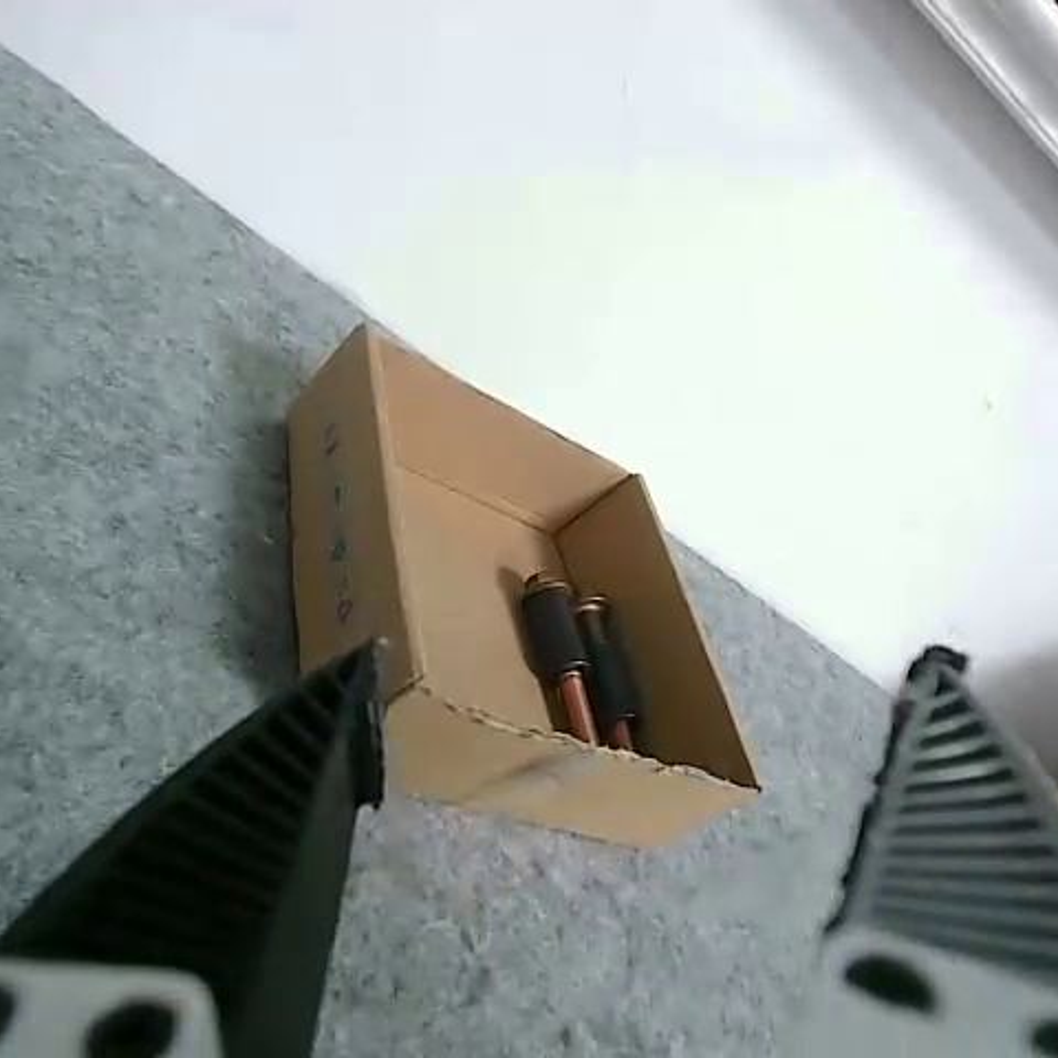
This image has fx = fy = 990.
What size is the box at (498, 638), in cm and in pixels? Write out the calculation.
Real span ≈ 18.4 cm
Opposite edges: (377, 329), (574, 832)
Span in the image = √((574 - 377)² + (832 - 329)²) = 540 px
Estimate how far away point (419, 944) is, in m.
0.26
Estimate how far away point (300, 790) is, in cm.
10.5
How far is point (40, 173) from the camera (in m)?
0.37
